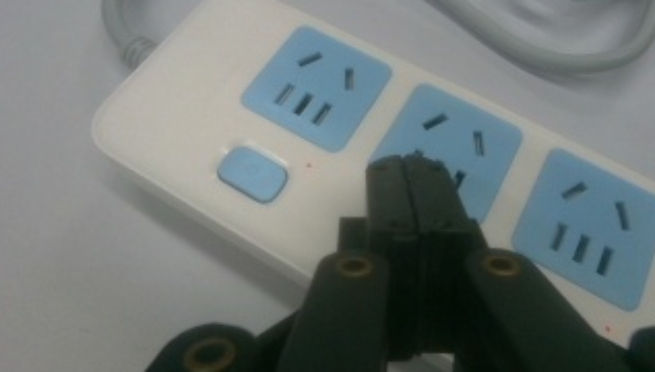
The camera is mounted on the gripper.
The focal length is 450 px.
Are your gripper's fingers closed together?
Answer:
Yes, they are closed.
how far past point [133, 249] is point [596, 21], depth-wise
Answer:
Taking point [133, 249] as the reference, point [596, 21] is farther away by 0.030 m.
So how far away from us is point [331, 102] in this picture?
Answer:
Relative to the camera, point [331, 102] sits at a depth of 0.130 m.
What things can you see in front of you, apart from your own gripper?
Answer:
A white and blue power strip and a grey cable.
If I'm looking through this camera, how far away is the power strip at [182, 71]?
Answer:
The power strip at [182, 71] is at a depth of 0.137 m.
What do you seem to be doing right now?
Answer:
My closed gripper is held over a power strip, perhaps to press its switch.
